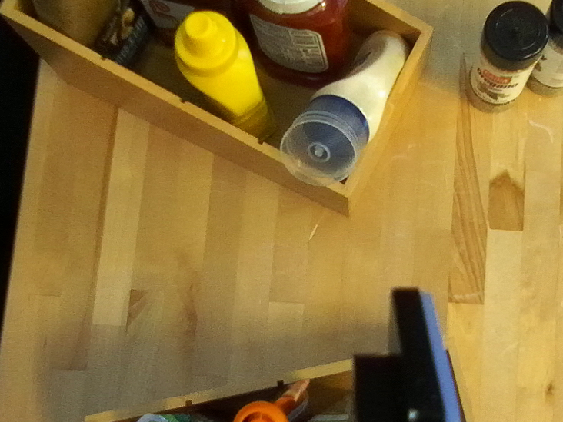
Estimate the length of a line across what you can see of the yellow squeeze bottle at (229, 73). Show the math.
Physical size ≈ 4.0 cm
Edges: (205, 94), (251, 55)
Size in pixels = √((251 − 205)² + (94 − 55)²) = 60 px
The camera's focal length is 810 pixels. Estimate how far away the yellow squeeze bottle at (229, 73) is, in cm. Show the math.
Distance from the camera = focal length × physical size ÷ size in pixels = 810 × 4.0 ÷ 60 = 54.0 cm
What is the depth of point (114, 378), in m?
0.64
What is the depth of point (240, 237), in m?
0.65
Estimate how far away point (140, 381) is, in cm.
63.7
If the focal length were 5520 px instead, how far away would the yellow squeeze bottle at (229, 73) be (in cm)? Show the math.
Distance from the camera = focal length × physical size ÷ size in pixels = 5520 × 4.0 ÷ 60 = 368.0 cm
